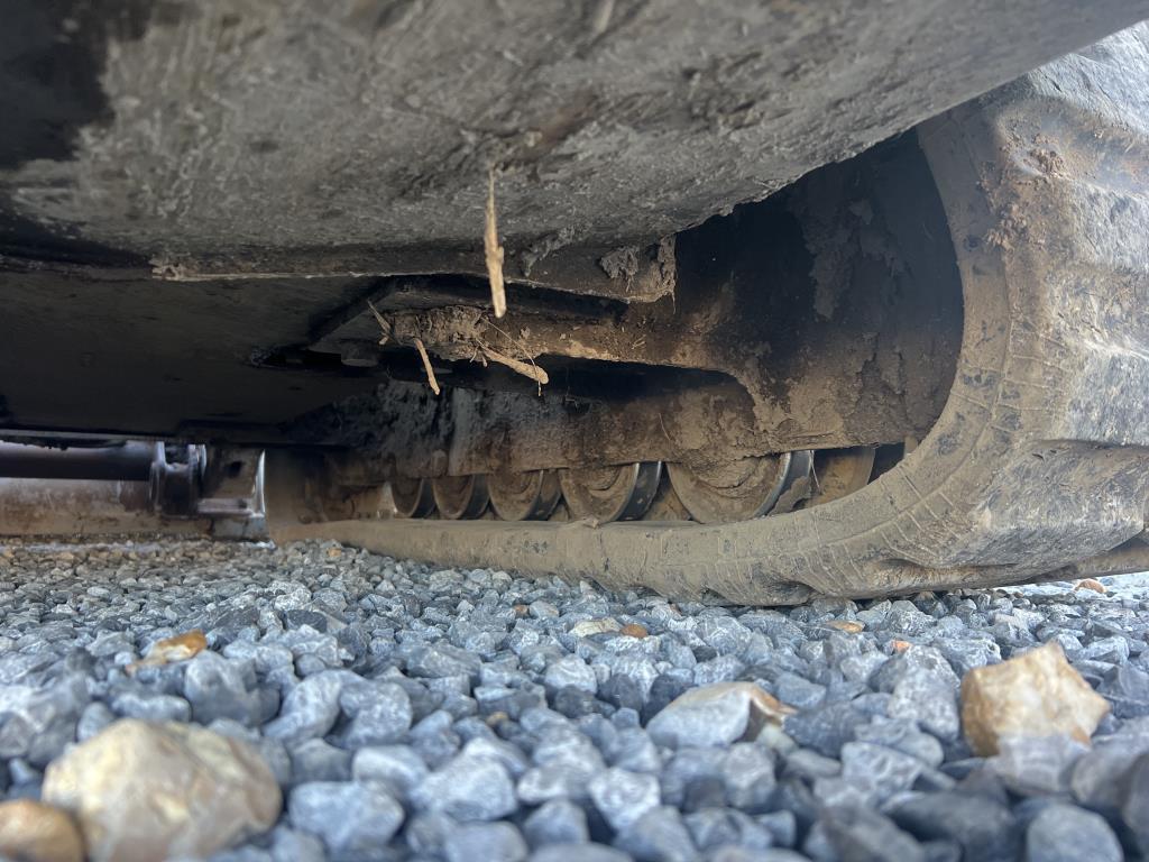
I'd like to know which is nearer the camera: the thin wood splinter at pixel <494, 250> or the track roller at pixel <737, 486>.
Answer: The thin wood splinter
I'd like to know which is nearer the camera: pixel <920, 287> or pixel <1137, 324>.
Answer: Pixel <1137, 324>
Looking at this photo, what's the depth of pixel <977, 245>?
Answer: About 87.8 centimeters
Compute the norm of the vector from the track roller at pixel <737, 486> to pixel <998, 370>.
Answer: About 51.3 centimeters
How far does pixel <998, 370> lie from the point of view of this shot?
Answer: About 86.7 centimeters
